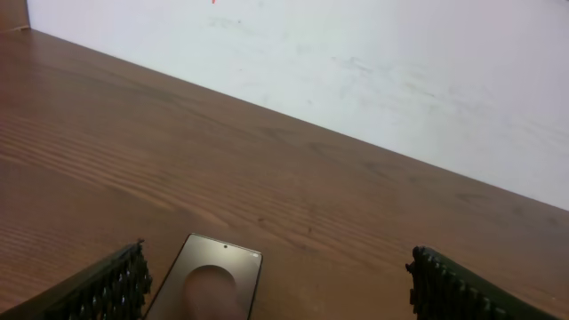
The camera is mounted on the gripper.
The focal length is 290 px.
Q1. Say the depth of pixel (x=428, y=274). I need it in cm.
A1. Pixel (x=428, y=274) sits about 8 centimeters away.

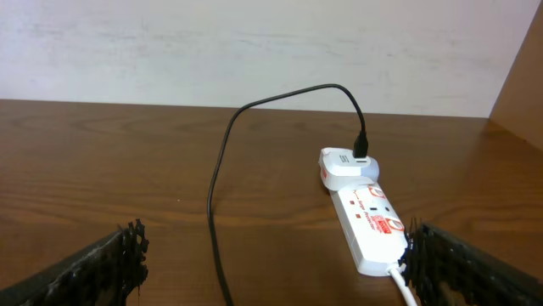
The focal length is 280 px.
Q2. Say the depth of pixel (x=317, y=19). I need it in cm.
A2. Pixel (x=317, y=19) sits about 53 centimeters away.

